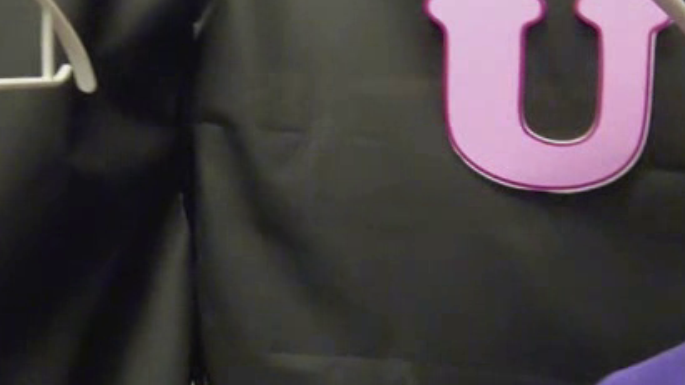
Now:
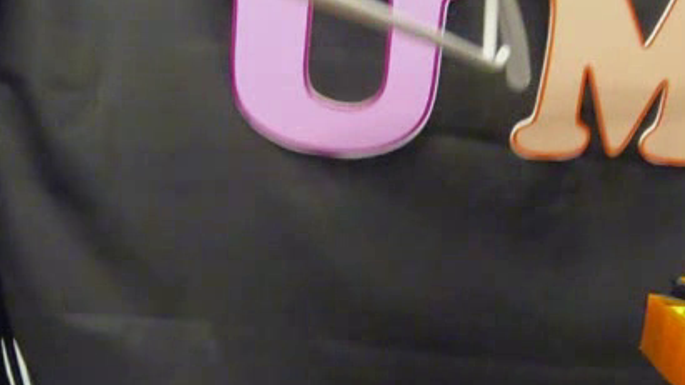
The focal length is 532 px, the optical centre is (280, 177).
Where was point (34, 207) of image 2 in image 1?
[243, 246]
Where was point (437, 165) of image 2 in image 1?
[646, 198]
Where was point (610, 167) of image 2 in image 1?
out of view
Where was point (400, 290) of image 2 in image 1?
[610, 325]
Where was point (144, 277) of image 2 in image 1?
[356, 316]
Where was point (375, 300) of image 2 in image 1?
[585, 336]
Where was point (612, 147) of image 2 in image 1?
out of view
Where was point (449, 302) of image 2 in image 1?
[653, 335]
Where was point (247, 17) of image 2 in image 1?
[459, 55]
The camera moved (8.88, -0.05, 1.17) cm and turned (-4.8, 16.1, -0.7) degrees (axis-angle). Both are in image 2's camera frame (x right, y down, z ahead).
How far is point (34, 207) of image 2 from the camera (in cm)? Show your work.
Match in image 1: (243, 246)
Lens distortion: too large to triangulate
Estimated depth ~ 69.3 cm
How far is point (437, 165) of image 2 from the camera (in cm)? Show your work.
Match in image 1: (646, 198)
Lens distortion: too large to triangulate
Estimated depth ~ 61.8 cm
